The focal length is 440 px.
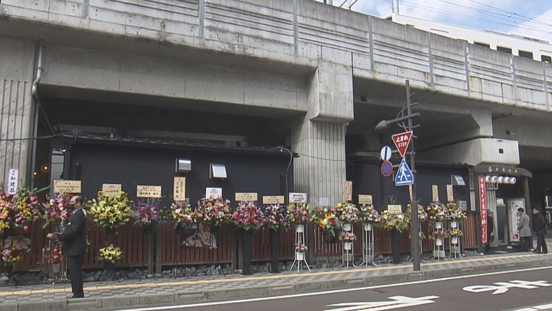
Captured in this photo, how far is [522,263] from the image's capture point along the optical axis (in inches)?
546

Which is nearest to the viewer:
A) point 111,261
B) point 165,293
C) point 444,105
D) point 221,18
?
point 165,293

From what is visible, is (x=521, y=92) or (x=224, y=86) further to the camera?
(x=521, y=92)

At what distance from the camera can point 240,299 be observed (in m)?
8.77

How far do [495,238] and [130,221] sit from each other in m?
14.6

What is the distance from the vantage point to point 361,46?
15.3 meters

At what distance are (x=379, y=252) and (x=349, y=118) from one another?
4527 millimetres

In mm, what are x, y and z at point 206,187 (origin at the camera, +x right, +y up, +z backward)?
(-1994, -930, -12498)

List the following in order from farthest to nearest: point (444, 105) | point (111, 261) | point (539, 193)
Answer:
point (539, 193) > point (444, 105) > point (111, 261)

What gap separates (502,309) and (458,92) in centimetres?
1142

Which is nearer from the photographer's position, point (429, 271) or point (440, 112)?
point (429, 271)

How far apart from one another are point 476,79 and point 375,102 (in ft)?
14.4

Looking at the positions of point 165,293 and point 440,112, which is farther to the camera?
point 440,112

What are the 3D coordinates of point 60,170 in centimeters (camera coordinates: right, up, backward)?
(-717, -50, -1432)

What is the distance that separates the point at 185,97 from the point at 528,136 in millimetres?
17105

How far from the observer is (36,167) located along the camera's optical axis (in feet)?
53.0

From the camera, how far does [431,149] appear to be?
70.5 feet

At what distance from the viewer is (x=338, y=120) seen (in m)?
14.6

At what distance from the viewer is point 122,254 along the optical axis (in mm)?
10864

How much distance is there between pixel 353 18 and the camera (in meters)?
15.3

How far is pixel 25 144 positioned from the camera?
1070 centimetres

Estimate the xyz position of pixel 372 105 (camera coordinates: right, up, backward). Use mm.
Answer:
(3706, 1930, -17131)

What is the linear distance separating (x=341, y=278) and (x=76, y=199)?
6.46 meters
